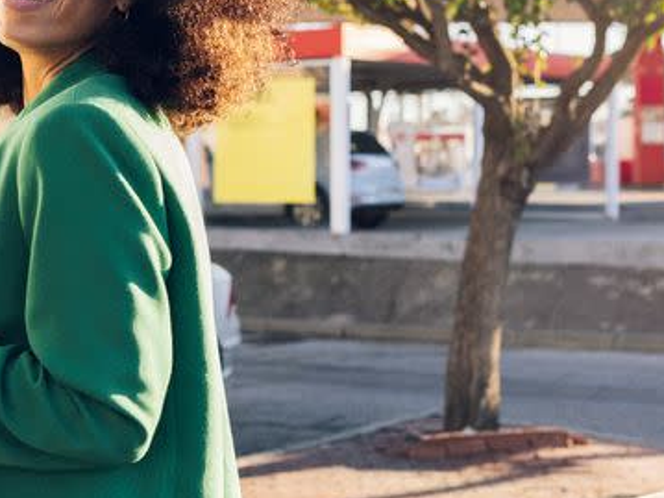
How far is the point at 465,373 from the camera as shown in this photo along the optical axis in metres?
8.87

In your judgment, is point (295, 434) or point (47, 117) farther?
point (295, 434)

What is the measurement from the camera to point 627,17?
8267 millimetres

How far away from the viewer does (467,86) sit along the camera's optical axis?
28.1 feet

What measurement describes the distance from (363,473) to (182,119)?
6.06 metres

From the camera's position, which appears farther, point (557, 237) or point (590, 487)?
point (557, 237)

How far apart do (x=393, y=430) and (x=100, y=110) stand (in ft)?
25.2

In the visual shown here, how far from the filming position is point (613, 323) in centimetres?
1498

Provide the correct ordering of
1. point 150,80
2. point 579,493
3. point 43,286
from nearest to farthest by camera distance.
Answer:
point 43,286
point 150,80
point 579,493

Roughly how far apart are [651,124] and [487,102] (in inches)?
1094

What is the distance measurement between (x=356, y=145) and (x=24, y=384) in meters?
19.5

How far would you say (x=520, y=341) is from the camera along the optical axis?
14673mm

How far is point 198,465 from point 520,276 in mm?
14493

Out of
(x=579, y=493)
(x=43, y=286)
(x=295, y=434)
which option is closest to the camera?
(x=43, y=286)

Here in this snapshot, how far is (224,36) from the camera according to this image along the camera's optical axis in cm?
216

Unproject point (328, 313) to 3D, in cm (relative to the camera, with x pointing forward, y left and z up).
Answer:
(1657, 4, -68)

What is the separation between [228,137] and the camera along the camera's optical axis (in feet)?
62.0

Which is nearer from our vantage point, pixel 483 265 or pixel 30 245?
pixel 30 245

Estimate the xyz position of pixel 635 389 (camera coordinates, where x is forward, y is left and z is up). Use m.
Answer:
(11.52, -2.17, -1.01)

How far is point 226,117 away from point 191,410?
55cm

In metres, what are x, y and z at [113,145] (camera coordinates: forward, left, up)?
(1.79, 0.25, 0.12)

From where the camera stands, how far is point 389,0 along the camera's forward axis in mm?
8393

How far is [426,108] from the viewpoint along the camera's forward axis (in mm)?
25839
